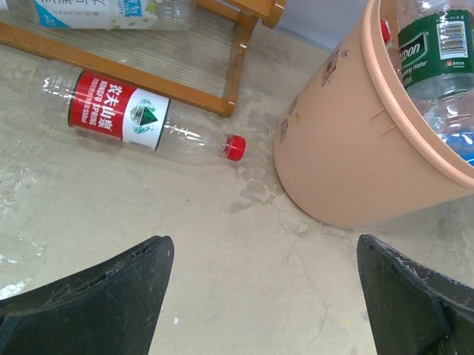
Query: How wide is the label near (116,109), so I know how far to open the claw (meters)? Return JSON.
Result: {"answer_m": 0.059}
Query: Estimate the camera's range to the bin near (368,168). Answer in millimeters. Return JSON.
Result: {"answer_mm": 330}
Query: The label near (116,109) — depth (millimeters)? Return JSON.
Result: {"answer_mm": 344}
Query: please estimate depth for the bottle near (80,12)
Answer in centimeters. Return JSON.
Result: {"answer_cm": 35.6}
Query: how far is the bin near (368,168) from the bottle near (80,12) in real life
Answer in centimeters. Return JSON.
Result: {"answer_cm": 34.7}
